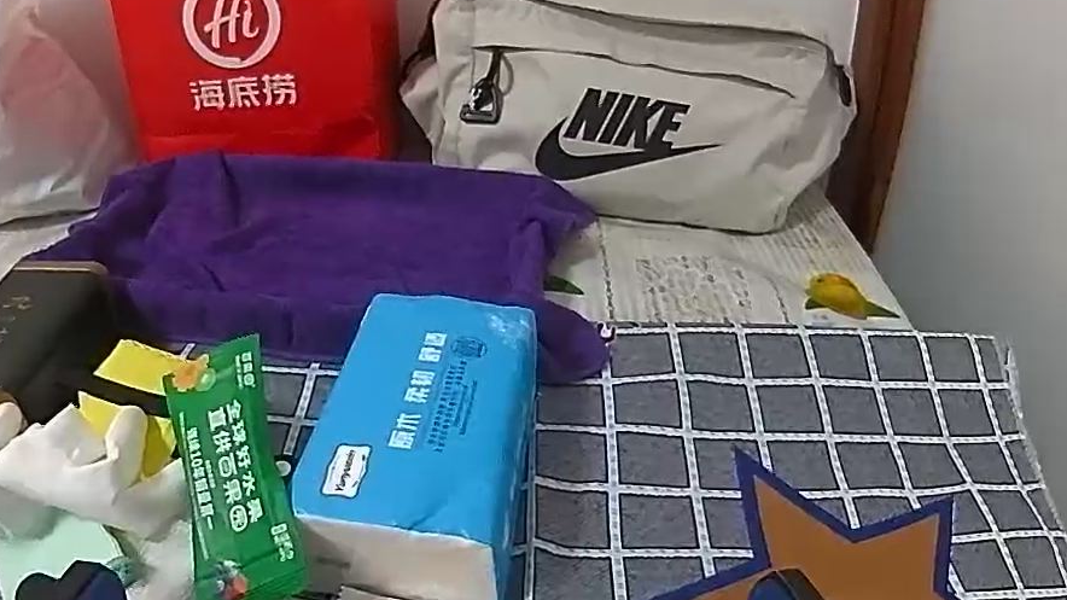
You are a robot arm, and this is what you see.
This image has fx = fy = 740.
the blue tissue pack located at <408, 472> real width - 9 centimetres
